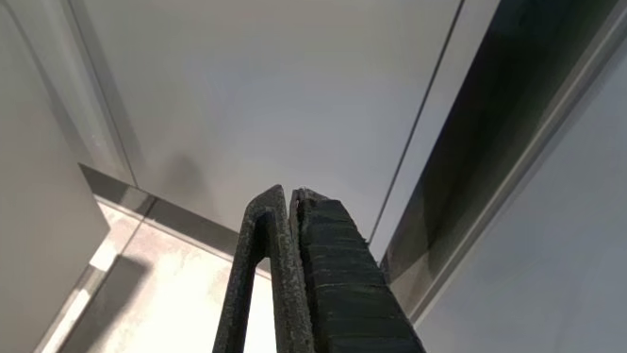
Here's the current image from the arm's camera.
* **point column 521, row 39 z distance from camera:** 41.4 centimetres
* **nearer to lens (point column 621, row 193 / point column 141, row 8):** Point column 621, row 193
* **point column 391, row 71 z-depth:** 46.7 centimetres
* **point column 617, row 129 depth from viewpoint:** 31.3 centimetres
